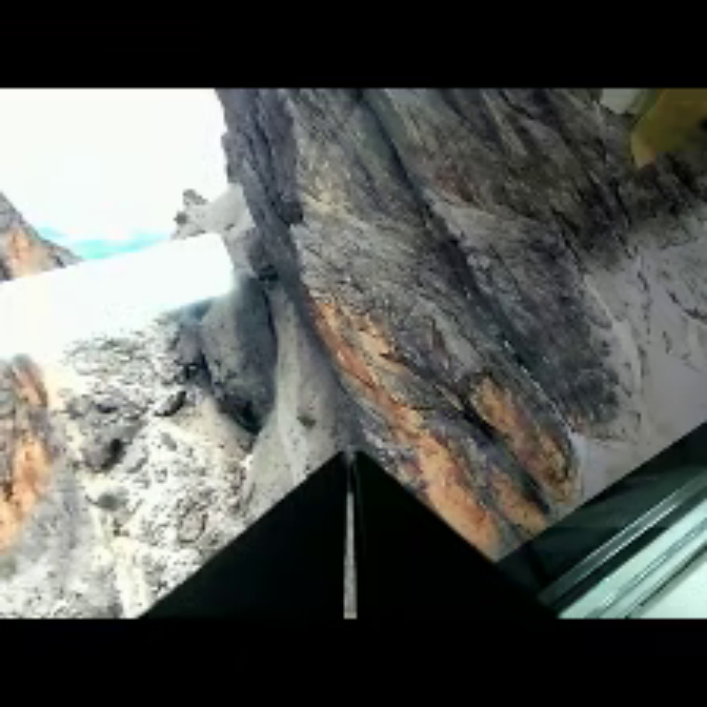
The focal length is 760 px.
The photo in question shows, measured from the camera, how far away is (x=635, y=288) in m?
0.82

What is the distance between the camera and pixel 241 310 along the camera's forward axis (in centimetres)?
60.9

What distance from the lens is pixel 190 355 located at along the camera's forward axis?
1.893ft

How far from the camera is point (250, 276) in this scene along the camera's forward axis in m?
0.63

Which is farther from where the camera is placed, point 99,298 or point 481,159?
point 481,159

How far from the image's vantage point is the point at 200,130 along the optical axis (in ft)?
2.17

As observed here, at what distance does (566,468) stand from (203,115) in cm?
44.8

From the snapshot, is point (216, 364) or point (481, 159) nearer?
point (216, 364)

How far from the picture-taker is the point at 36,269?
55.7 centimetres

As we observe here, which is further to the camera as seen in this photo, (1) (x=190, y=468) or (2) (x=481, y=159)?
(2) (x=481, y=159)

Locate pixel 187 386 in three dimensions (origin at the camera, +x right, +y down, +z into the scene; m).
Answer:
(-0.107, 0.017, 0.566)

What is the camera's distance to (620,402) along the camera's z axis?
2.412 feet

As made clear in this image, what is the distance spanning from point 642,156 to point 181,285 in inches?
24.93

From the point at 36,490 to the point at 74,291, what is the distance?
0.15 m

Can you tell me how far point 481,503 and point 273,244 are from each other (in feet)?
0.91

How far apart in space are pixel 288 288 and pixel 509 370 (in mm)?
218

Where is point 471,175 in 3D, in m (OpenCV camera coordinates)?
(0.146, -0.196, 0.785)

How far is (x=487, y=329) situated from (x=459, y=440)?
123mm

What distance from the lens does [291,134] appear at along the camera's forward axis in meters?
0.70

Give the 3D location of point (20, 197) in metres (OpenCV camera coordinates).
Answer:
(-0.235, -0.127, 0.574)

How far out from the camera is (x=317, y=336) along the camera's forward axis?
0.63 metres
